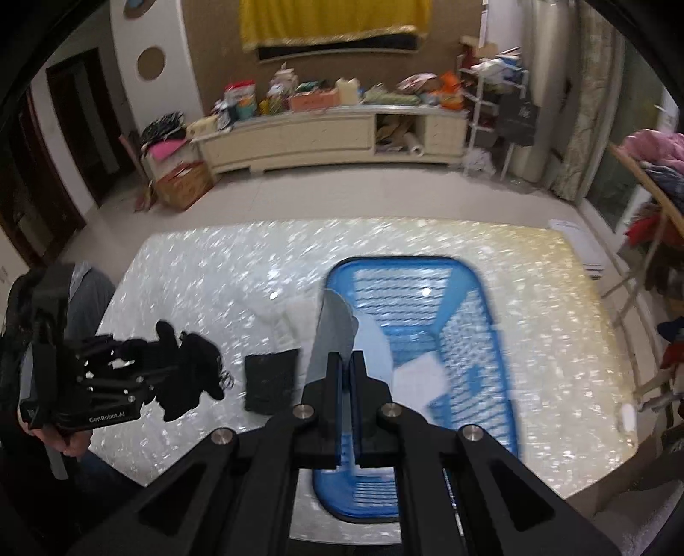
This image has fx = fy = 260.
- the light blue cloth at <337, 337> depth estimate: 126 mm
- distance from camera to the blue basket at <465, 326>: 270 mm
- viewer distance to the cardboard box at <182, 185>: 1318 mm
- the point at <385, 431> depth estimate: 71 mm
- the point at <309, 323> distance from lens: 393 mm
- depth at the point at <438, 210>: 1259 mm
